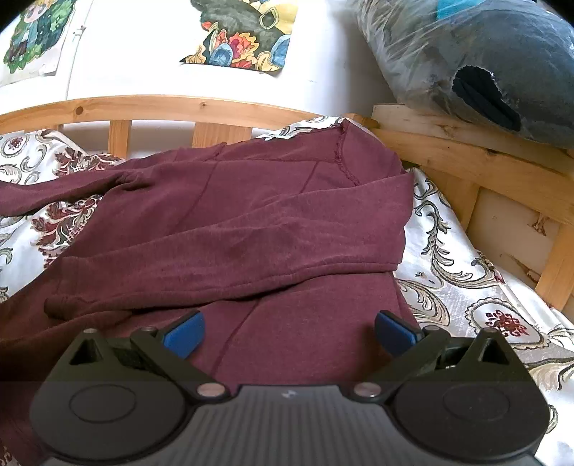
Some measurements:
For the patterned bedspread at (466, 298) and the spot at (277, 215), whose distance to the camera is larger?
The spot at (277, 215)

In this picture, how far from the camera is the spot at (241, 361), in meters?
0.148 m

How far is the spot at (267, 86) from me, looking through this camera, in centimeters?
52.8 cm

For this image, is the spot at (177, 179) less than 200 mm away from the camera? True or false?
False

